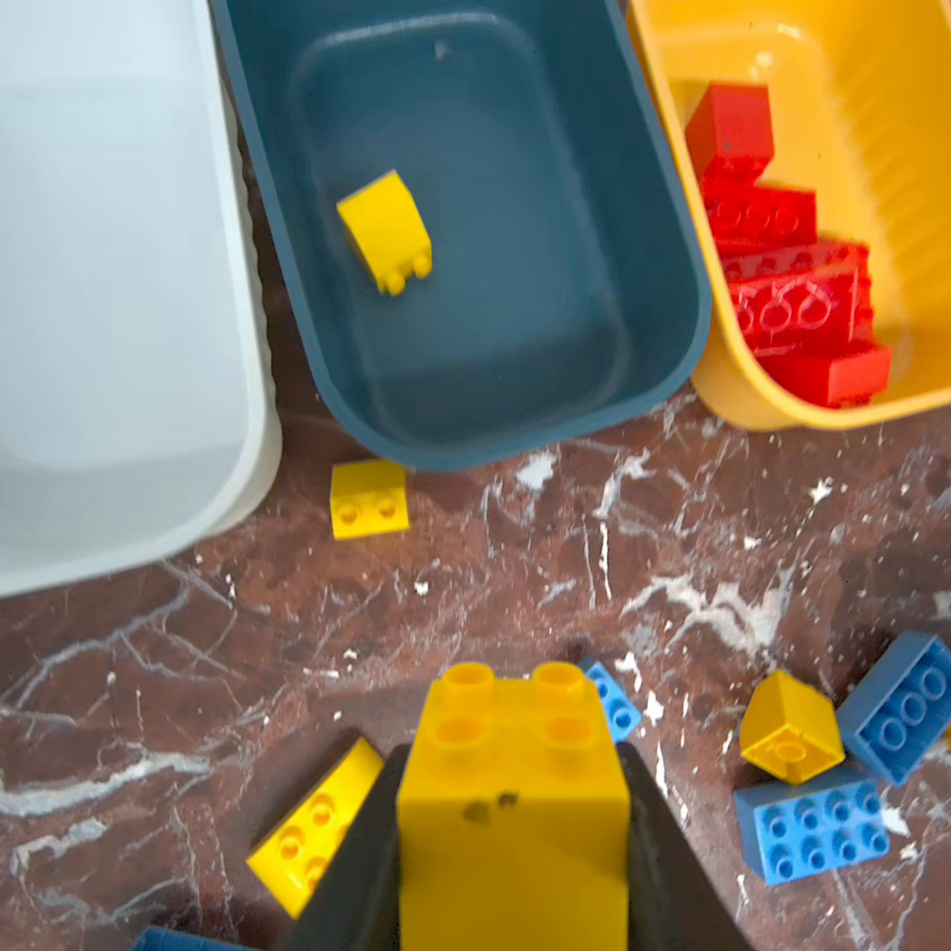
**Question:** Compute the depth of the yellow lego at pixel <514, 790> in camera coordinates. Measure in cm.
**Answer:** About 7.2 centimeters.

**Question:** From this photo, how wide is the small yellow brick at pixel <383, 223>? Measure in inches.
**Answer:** The small yellow brick at pixel <383, 223>: about 1.3 inches.

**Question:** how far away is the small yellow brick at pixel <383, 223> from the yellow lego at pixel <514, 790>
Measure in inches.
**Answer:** About 9.2 inches.

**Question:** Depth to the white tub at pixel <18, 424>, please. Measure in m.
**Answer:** 0.239 meters, roughly.

